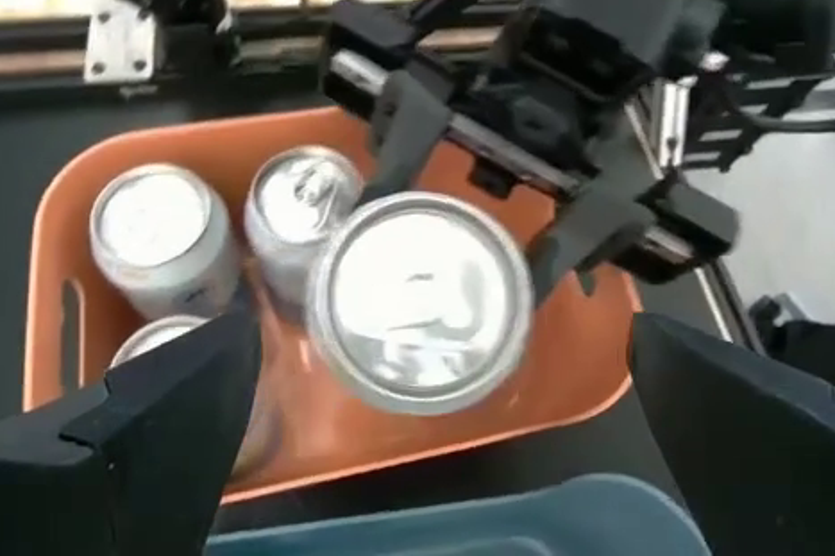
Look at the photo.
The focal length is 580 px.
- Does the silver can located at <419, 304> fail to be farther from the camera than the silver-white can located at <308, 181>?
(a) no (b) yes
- b
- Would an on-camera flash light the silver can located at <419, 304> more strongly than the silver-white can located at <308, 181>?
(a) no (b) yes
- b
